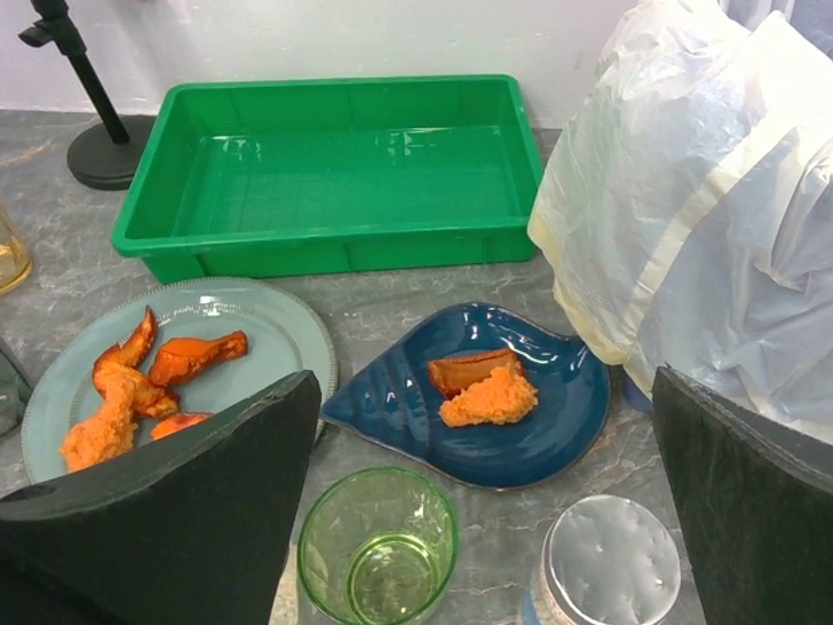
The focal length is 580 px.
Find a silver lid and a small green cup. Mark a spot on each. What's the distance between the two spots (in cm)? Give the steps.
Silver lid: at (610, 554), depth ≈ 24.5 cm
Small green cup: at (379, 540), depth ≈ 37.9 cm
Gap across the image ≈ 13.2 cm
Depth gap = 37.9 - 24.5 = 13.4 cm
Straight-line distance = √(gap across the image² + depth gap²) = √(13.2² + 13.4²) = 18.8 cm
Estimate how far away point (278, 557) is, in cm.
12.1
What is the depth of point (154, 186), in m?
0.526
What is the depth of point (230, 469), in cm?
9.9
